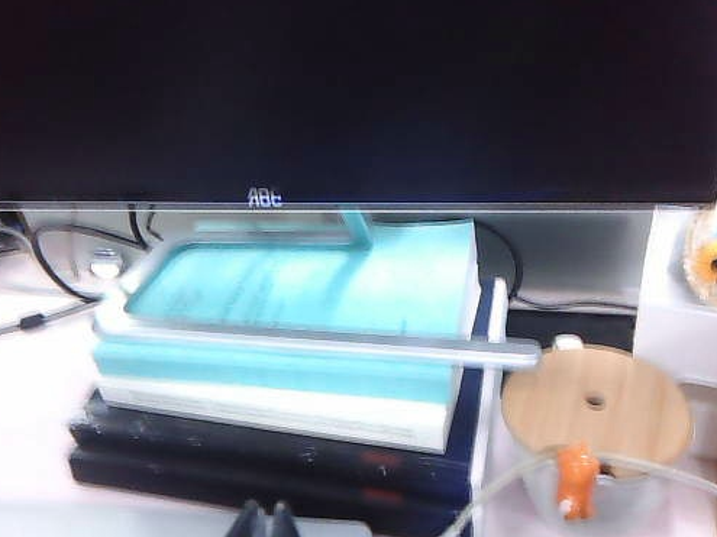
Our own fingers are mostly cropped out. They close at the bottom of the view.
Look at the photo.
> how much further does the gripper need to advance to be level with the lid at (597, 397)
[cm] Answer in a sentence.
For the fingertips to be even with the lid at (597, 397), the arm must advance 23.0 cm.
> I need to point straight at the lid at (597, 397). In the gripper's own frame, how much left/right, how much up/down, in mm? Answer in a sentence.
In the tool frame, pointing the fingers straight at the lid at (597, 397) calls for a shift of 159 mm to the right and 191 mm down.
